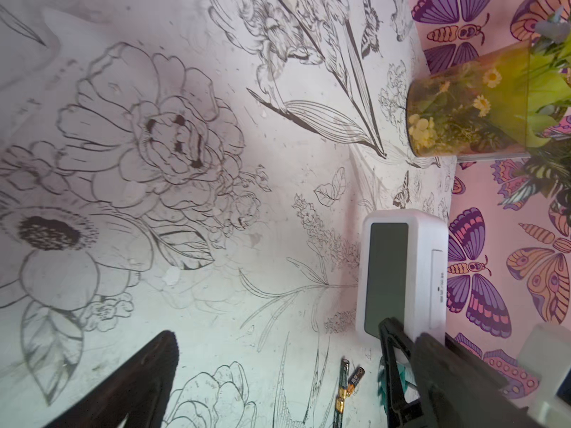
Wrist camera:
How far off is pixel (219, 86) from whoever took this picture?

184 millimeters

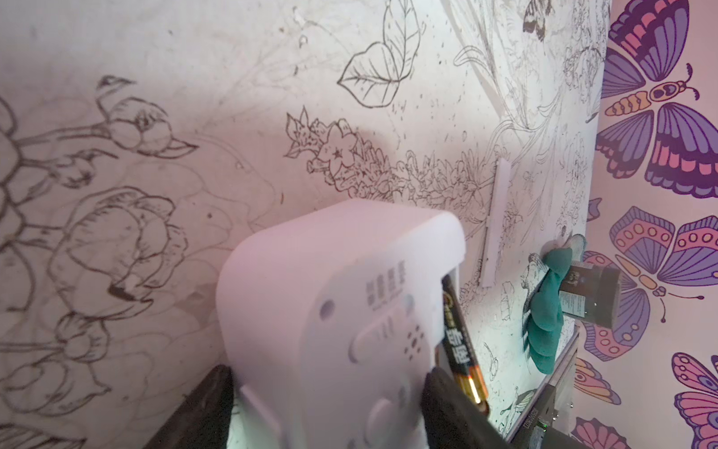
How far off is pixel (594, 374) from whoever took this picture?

615 millimeters

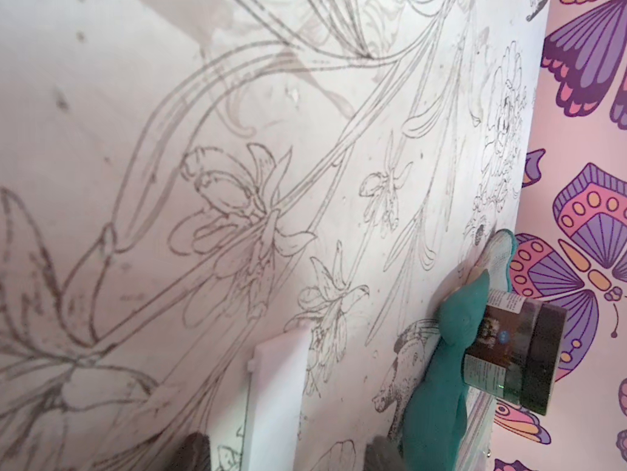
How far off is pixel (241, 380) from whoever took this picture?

105 millimeters

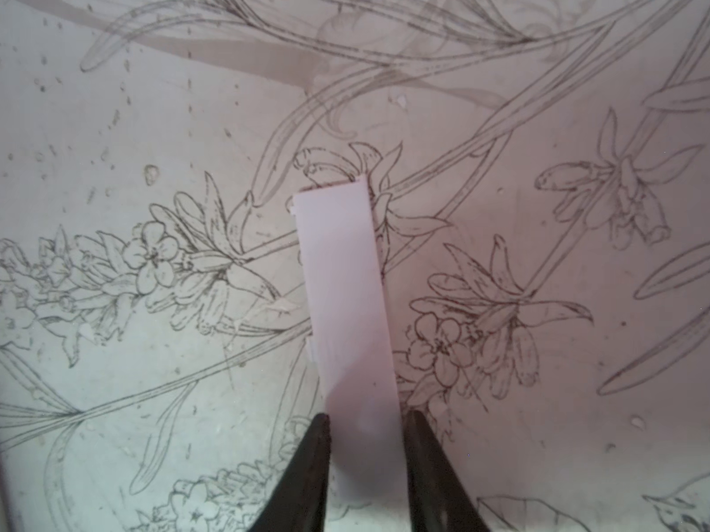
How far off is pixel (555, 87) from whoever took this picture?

87 millimeters

